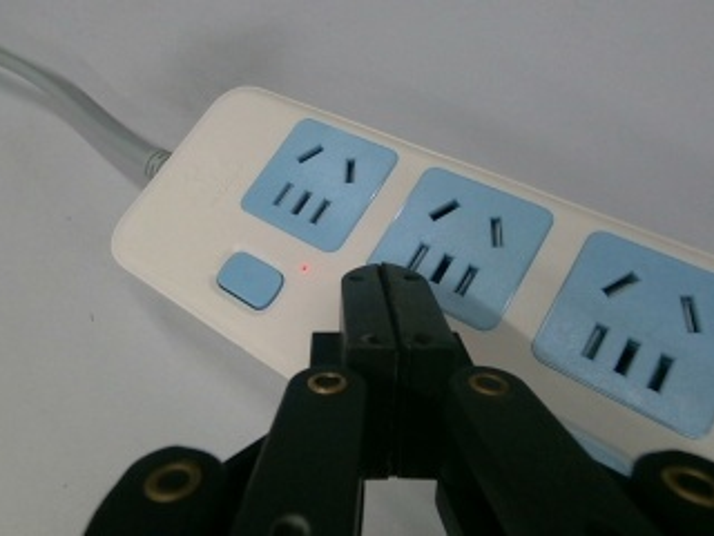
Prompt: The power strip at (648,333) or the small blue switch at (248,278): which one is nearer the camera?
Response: the power strip

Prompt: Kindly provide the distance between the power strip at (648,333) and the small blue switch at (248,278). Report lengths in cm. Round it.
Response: about 9 centimeters

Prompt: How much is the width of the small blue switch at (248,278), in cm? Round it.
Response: about 1 centimeter

